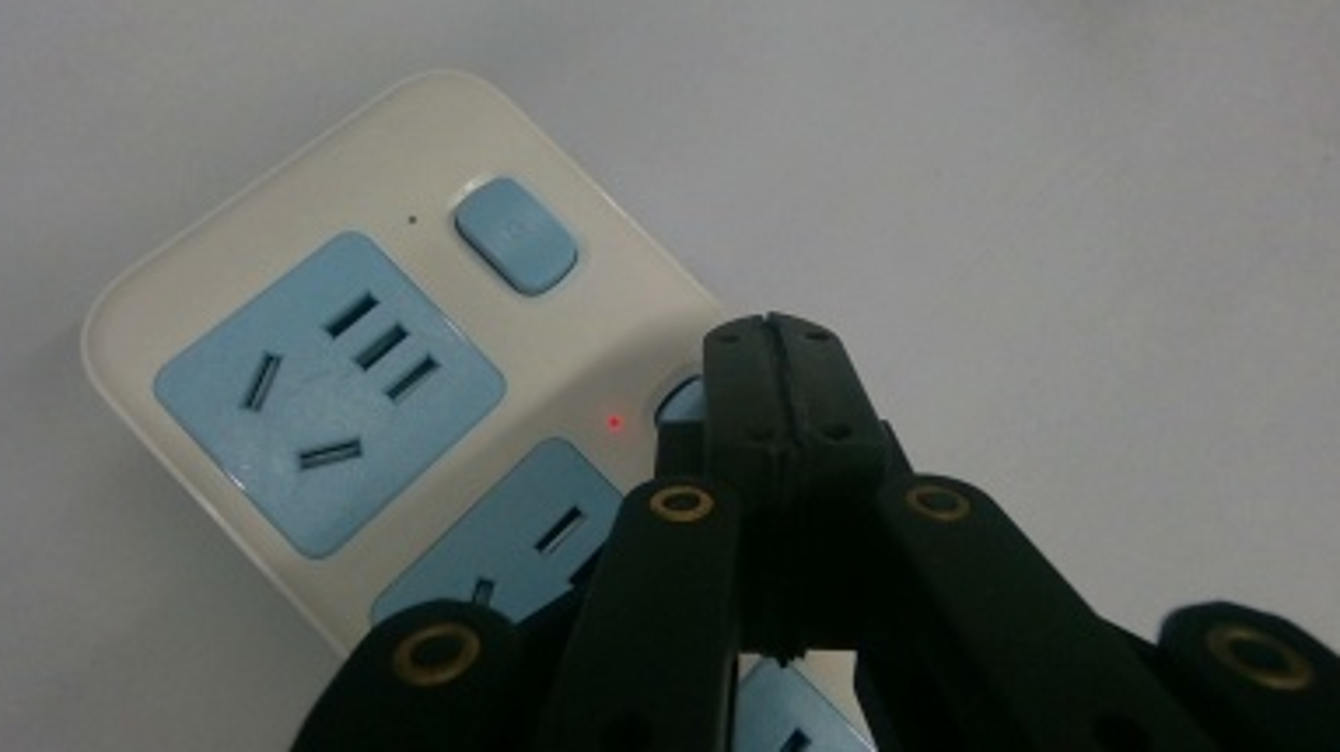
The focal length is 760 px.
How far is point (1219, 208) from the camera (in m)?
0.176
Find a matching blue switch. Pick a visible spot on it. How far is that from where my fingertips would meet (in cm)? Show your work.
Where the fingertips would meet: at (757, 383), depth ≈ 11.4 cm
Matching blue switch: at (516, 232), depth ≈ 11.3 cm
Ahead = object depth - fingertip depth = 11.3 - 11.4 = -0.1 cm
Right of the fingertips ≈ -3.6 cm
Down from the fingertips ≈ -2.2 cm
Straight-line distance = √(ahead² + right² + down²) = √((-0.1)² + (-3.6)² + (-2.2)²) = 4.2 cm
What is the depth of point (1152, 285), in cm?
16.7
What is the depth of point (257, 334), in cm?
10.3
